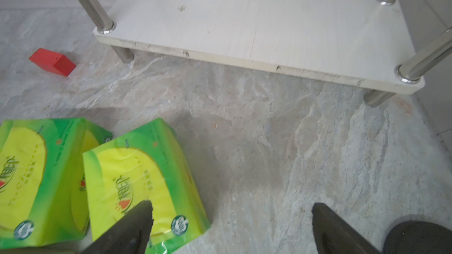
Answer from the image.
wrist camera: gripper needs up or down to point at the red block near (50, 61)? Reply in plain English.
Move the hand up.
Depth of the straight green pack near (43, 201) from the viewer in inches? Reply in plain English.
Looks like 7.0 inches.
How far forward of the tool tip is the red block near (50, 61), along the tool axis in inches? Reply in plain English.
Close to 10.1 inches.
teleop check: sideways distance from claw to the straight green pack near (43, 201) in inches? Reply in plain English.
7.9 inches left, roughly.
If you want to line up with the red block near (50, 61), is it a left or a right move? Reply in plain English.
Left for the red block near (50, 61).
